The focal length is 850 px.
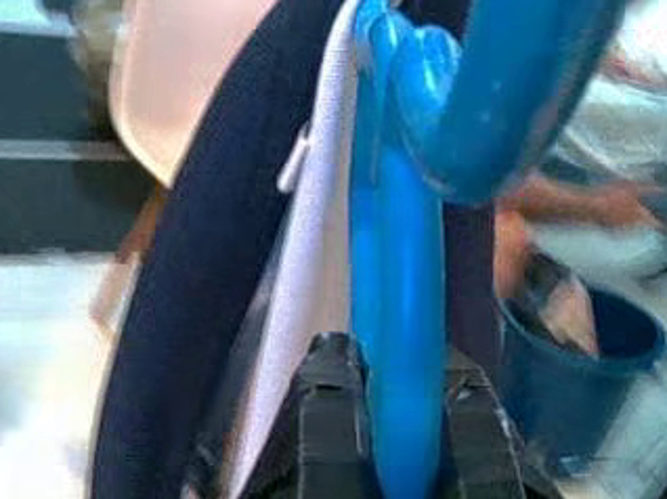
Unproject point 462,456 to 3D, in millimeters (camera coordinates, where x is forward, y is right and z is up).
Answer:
(75, 11, -18)

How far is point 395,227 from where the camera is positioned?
81mm

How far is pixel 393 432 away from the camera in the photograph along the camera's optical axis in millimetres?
76

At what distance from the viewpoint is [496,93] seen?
0.216 ft

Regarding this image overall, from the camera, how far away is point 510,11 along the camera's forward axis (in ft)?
0.210

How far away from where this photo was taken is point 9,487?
111.1 centimetres

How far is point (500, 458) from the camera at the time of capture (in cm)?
7.5

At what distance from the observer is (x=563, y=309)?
4.256 ft

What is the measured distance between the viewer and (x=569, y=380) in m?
1.178

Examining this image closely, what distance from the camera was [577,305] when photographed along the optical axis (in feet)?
4.263

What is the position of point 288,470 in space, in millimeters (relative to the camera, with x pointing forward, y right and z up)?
(74, -4, -19)
